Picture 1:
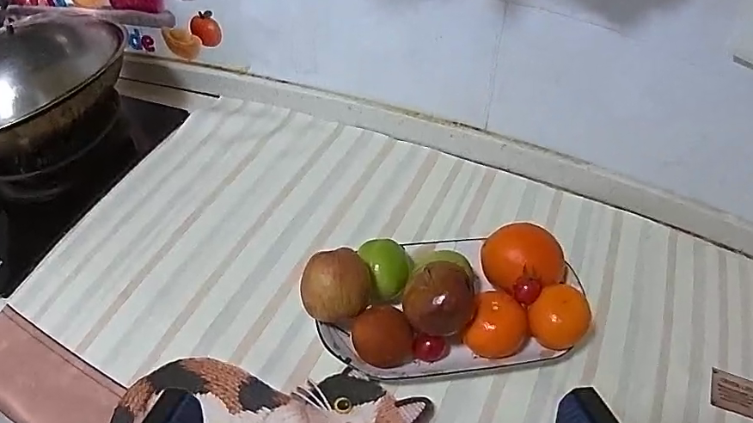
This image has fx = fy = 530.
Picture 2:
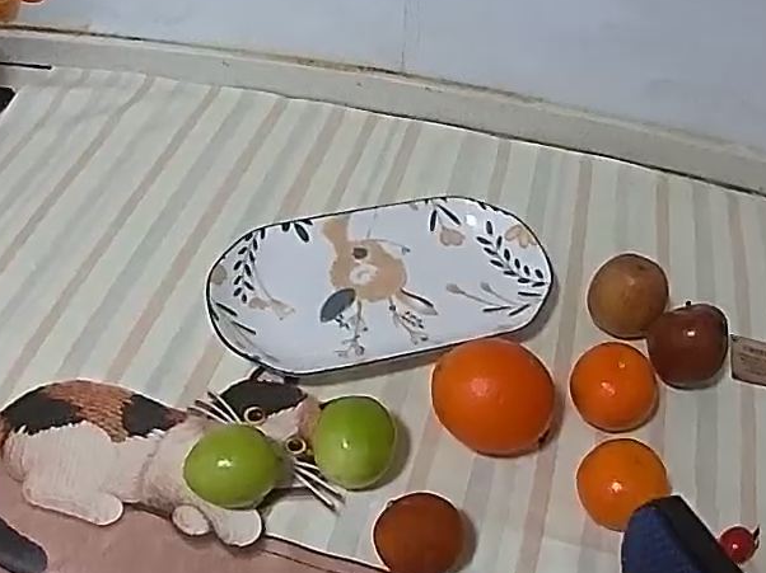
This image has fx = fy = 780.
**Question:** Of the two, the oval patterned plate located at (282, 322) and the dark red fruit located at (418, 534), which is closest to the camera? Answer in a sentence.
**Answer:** That's the dark red fruit.

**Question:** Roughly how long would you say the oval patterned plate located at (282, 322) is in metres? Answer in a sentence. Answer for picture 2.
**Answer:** I'd put the oval patterned plate located at (282, 322) at 0.283 metres.

